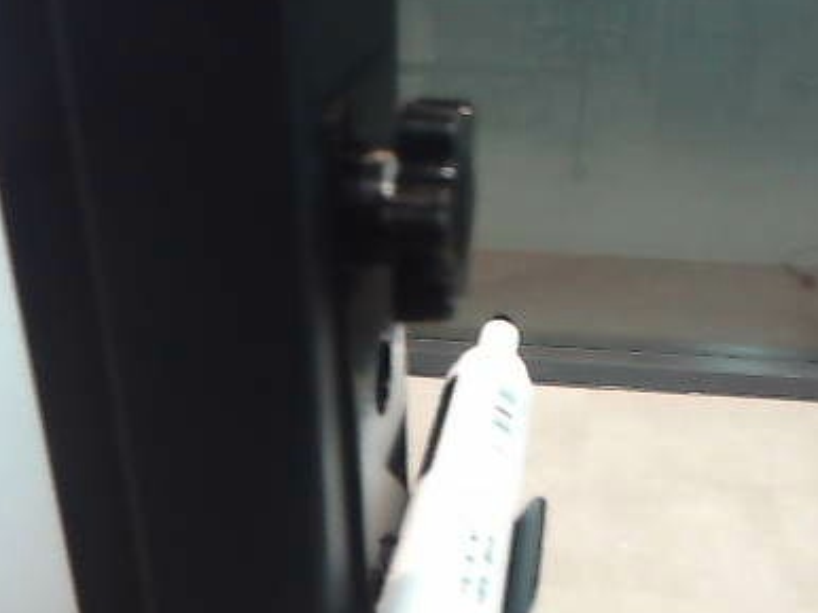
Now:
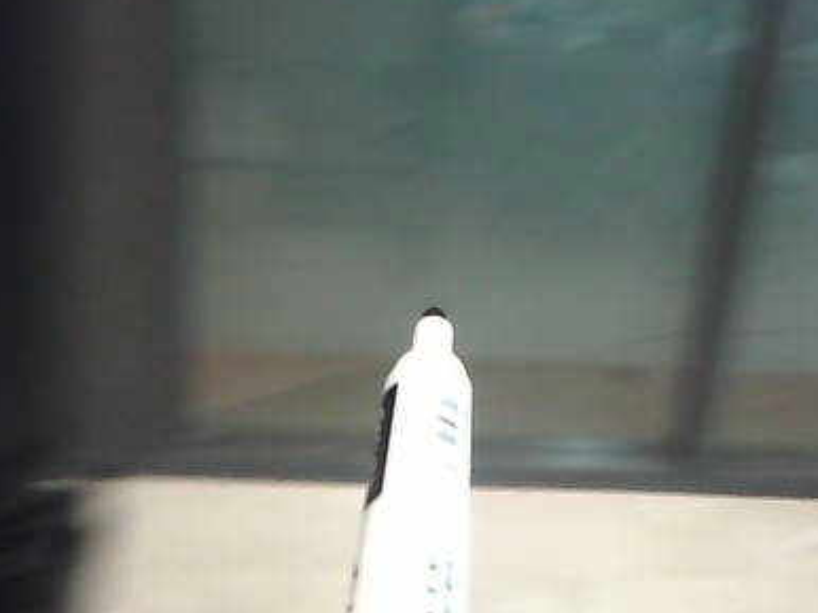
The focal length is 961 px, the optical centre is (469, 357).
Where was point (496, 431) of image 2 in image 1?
[677, 335]
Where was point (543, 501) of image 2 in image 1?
[721, 406]
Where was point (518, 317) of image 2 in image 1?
[702, 211]
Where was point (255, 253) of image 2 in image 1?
hidden
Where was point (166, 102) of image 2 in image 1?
out of view
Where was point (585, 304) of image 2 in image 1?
[778, 197]
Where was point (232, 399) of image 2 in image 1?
hidden
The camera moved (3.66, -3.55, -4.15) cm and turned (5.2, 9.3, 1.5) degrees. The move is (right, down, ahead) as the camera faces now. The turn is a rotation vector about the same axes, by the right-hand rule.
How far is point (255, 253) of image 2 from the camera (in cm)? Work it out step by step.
Match in image 1: hidden, so can't triangulate
Depth by eye ≈ 186.0 cm
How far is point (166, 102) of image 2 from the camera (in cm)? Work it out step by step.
Match in image 1: out of view, so can't triangulate
Depth by eye ≈ 173.4 cm
